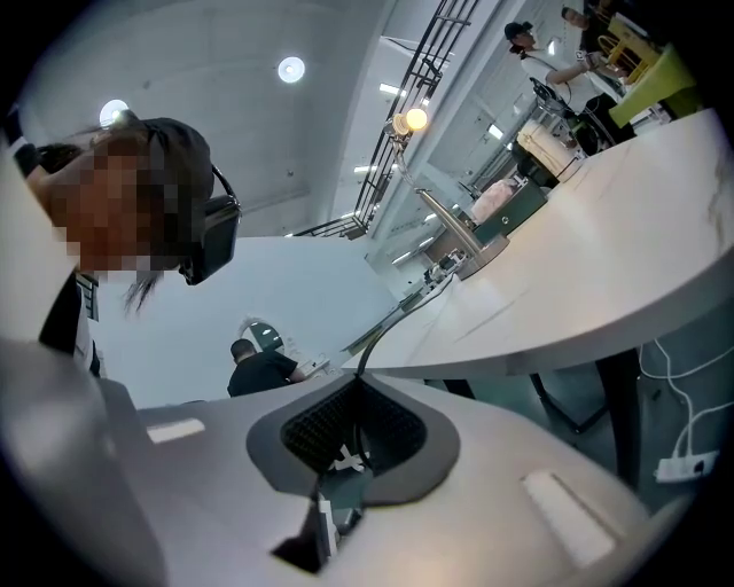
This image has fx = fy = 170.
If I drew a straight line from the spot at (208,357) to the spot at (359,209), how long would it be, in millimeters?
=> 5211 millimeters
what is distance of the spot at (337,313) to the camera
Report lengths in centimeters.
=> 204.8 centimeters
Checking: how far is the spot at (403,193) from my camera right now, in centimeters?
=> 327.1 centimeters
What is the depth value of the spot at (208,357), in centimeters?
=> 135.2 centimeters
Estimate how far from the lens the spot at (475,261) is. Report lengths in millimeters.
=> 324 millimeters
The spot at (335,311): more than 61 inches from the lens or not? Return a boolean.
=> true
